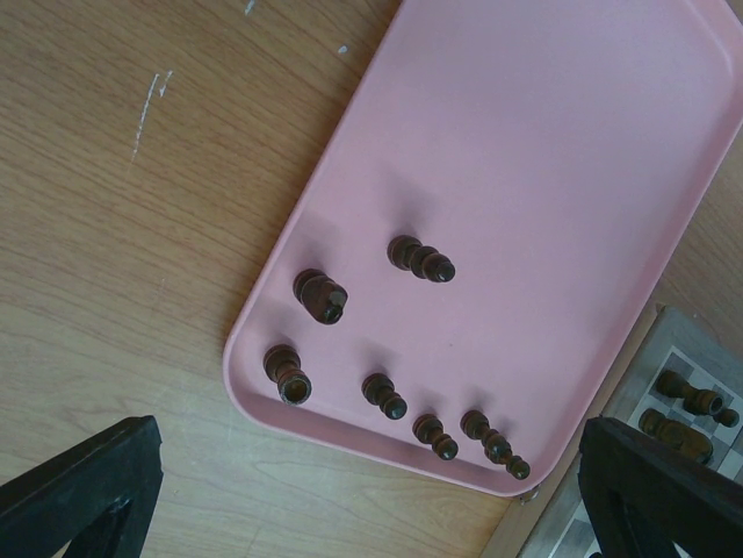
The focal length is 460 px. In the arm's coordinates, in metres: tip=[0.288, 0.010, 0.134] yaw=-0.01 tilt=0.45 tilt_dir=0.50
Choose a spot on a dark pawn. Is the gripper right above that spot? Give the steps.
Dark pawn: pixel (409, 255)
Spot straight below the gripper: (266, 305)
Gap right in the image ≈ 0.062 m
Gap up in the image ≈ 0.021 m
Image right, in the arm's axes = (cos(yaw), sin(yaw)) = (cos(-0.01), sin(-0.01)) = (1.000, -0.010)
Image up, in the arm's axes = (-sin(yaw), cos(yaw)) = (0.010, 1.000)
Move = gap right * image right + gap up * image up = 0.062 * (1.000, -0.010) + 0.021 * (0.010, 1.000) = (0.062, 0.020) m
Goal = tip + move = (0.288, 0.010) + (0.062, 0.020) = (0.350, 0.030) m
Distance to move = sqrt(0.062^2 + 0.020^2) = 0.065 m
Lined up (within 0.02 m)? 0.065 >= 0.02, so no
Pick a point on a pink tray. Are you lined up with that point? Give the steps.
Pink tray: pixel (546, 140)
Spot straight below the gripper: (266, 305)
Gap right in the image ≈ 0.149 m
Gap up in the image ≈ 0.074 m
Image right, in the arm's axes = (cos(yaw), sin(yaw)) = (cos(-0.01), sin(-0.01)) = (1.000, -0.010)
Image up, in the arm's axes = (-sin(yaw), cos(yaw)) = (0.010, 1.000)
Move = gap right * image right + gap up * image up = 0.149 * (1.000, -0.010) + 0.074 * (0.010, 1.000) = (0.150, 0.073) m
Goal = tip + move = (0.288, 0.010) + (0.150, 0.073) = (0.438, 0.083) m
Distance to move = sqrt(0.150^2 + 0.073^2) = 0.167 m
Lined up (within 0.02 m)? 0.167 >= 0.02, so no
